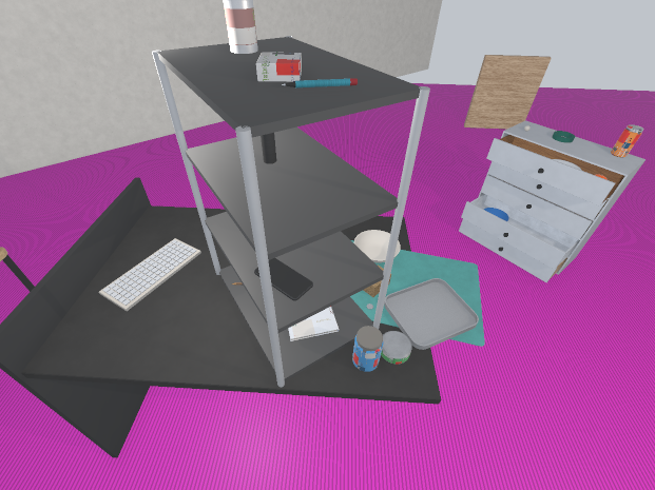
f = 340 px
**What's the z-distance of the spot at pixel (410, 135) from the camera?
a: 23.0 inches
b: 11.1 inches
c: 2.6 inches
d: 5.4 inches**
a

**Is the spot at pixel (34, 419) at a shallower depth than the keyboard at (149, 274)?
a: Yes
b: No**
b

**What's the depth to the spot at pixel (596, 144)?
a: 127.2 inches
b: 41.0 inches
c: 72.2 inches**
c

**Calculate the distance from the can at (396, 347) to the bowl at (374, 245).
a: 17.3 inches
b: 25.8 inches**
a

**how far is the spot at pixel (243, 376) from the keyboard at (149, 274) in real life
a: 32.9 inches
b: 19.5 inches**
b

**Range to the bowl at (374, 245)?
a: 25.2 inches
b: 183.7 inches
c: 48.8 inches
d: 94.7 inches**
c

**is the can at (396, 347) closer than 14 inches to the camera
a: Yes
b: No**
b

